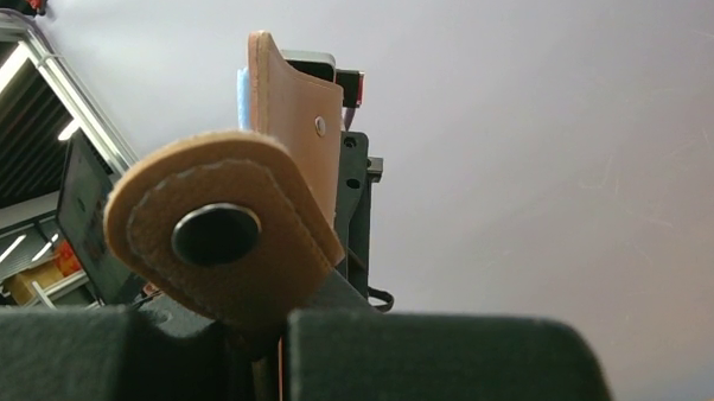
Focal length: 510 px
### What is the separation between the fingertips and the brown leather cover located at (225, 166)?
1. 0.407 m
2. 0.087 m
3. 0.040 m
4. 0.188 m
2. 0.087 m

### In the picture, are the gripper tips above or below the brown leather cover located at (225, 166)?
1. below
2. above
1. below

